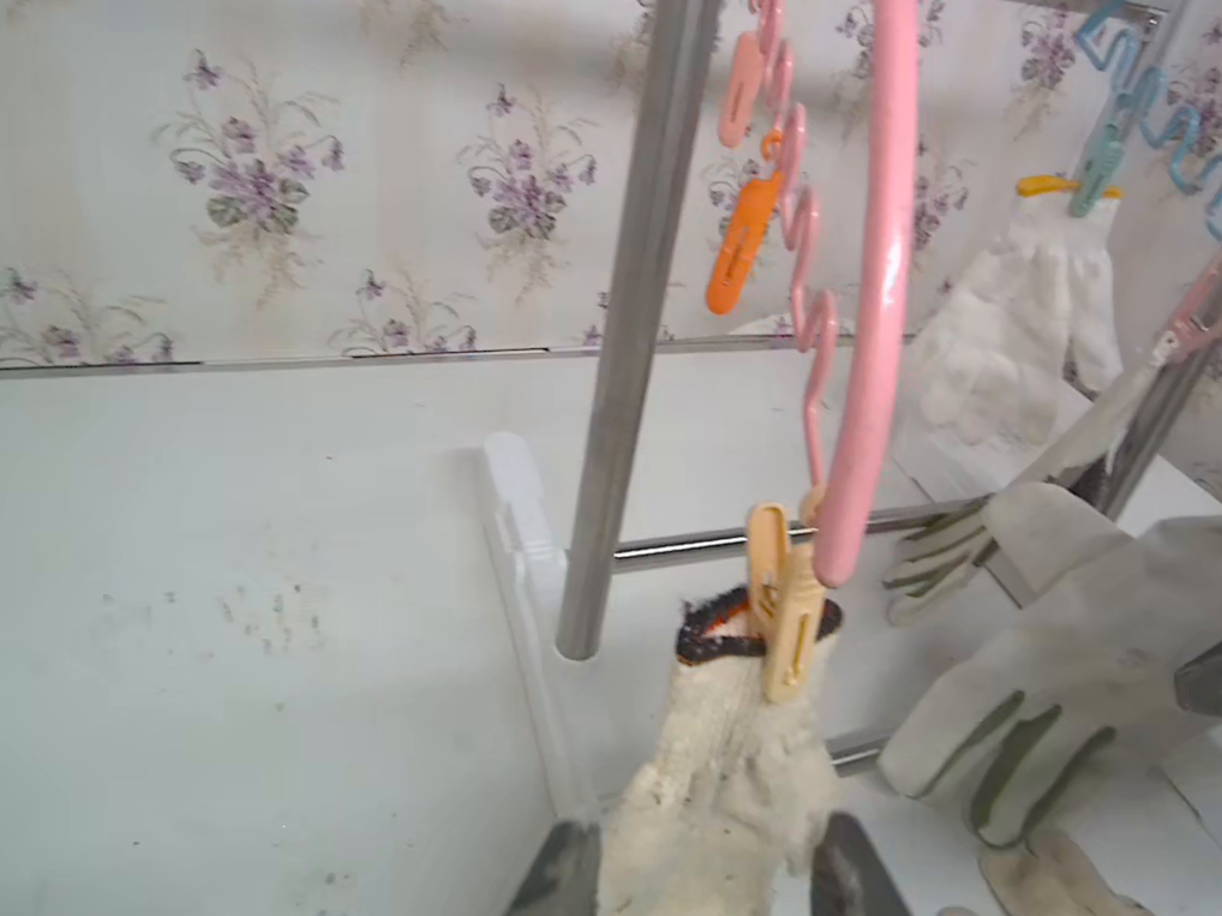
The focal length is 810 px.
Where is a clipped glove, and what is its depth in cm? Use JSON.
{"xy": [982, 373], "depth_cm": 64.3}
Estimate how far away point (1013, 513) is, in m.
0.428
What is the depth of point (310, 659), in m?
0.438
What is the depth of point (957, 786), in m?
0.442
